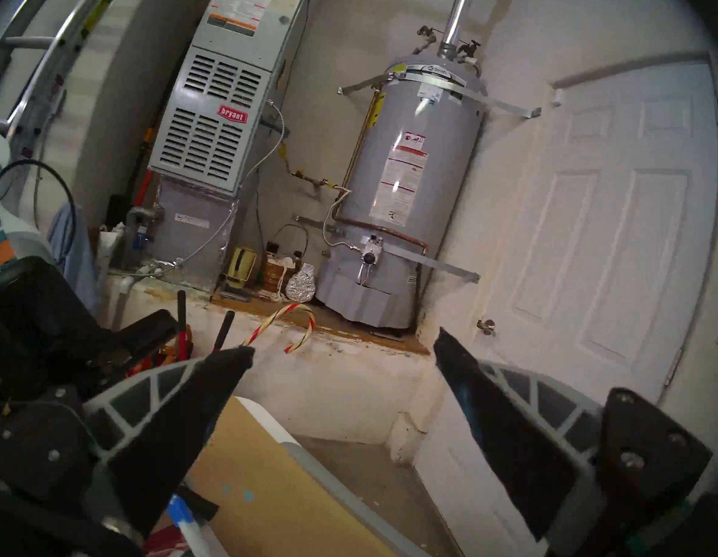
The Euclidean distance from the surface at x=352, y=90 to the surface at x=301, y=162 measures 55.8 cm.
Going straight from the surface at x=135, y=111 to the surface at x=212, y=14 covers 58.3 cm.
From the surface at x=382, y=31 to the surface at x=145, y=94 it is 152.6 cm.
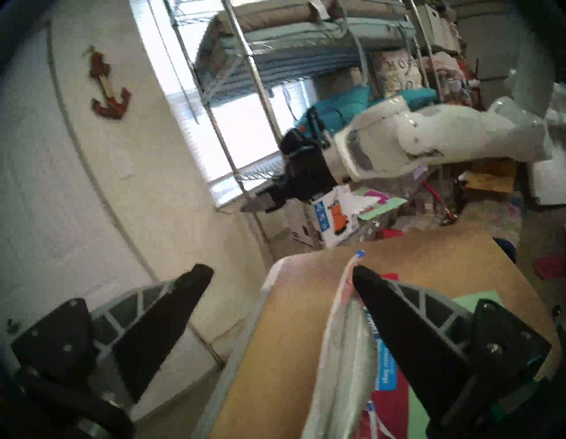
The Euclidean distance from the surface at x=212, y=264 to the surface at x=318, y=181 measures 87.3 cm.
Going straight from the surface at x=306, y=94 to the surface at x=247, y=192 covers 82.3 cm.
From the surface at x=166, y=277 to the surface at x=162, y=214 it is 29.5 cm.
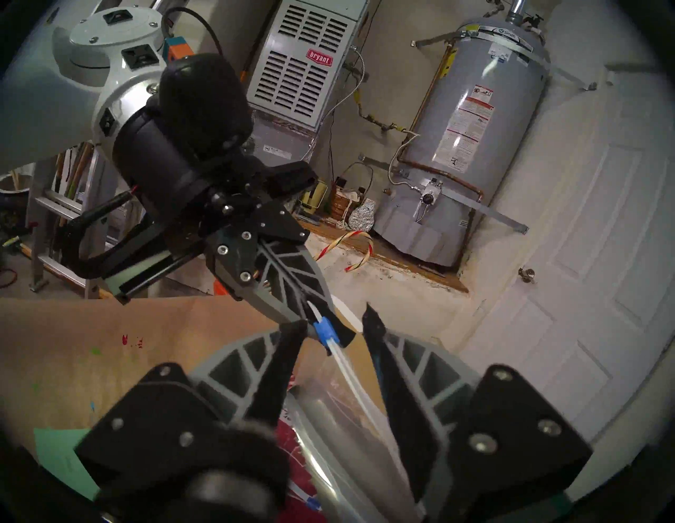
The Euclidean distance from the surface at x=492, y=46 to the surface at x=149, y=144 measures 169.4 cm.
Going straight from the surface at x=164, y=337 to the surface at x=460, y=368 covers 28.1 cm.
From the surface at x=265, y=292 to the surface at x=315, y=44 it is 124.8 cm.
